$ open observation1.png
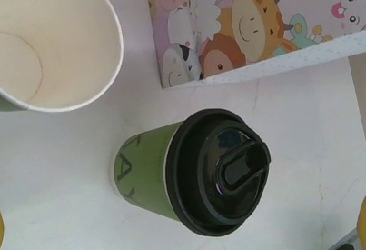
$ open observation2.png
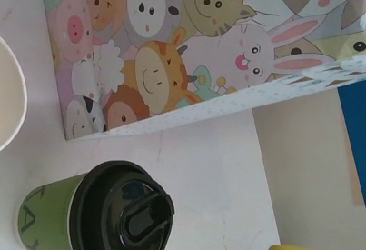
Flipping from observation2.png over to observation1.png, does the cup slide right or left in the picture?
right
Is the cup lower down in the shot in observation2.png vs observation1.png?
yes
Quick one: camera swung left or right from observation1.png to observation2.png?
right
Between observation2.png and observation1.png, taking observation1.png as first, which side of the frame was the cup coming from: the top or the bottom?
the top
